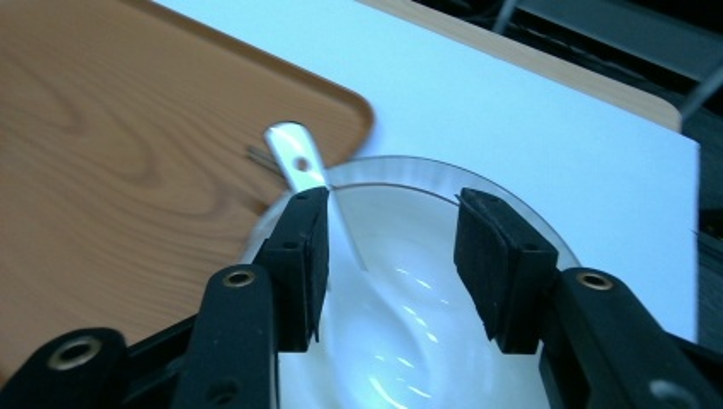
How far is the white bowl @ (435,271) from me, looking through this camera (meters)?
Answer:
About 0.18 meters from the camera.
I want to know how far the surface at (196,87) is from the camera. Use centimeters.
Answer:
Somewhere near 29 centimeters.
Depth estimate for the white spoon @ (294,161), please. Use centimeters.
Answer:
Close to 15 centimeters.
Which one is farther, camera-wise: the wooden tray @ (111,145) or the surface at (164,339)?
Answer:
That would be the wooden tray @ (111,145).
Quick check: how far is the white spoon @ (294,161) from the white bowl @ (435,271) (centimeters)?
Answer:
Just about 8 centimeters.
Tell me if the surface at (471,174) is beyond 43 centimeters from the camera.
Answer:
no
